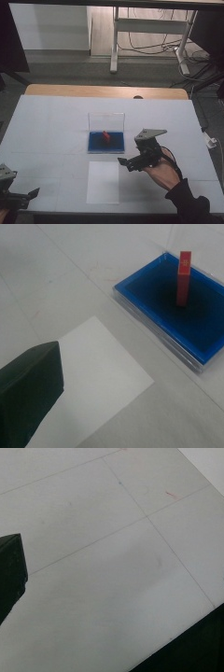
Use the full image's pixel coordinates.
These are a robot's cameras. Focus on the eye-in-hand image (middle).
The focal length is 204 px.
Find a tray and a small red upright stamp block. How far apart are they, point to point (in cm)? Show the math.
Tray: at (197, 317), depth: about 19.9 cm
Small red upright stamp block: at (183, 277), depth: about 17.6 cm
Offset across the image: about 3.8 cm
Depth offset = 19.9 - 17.6 = 2.3 cm
Total distance = sqrt(offset across the image^2 + depth offset^2) = sqrt(3.8^2 + 2.3^2) = 4.4 cm
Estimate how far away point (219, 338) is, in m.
0.185
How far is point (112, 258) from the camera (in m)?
0.285
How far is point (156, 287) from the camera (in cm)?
22.6
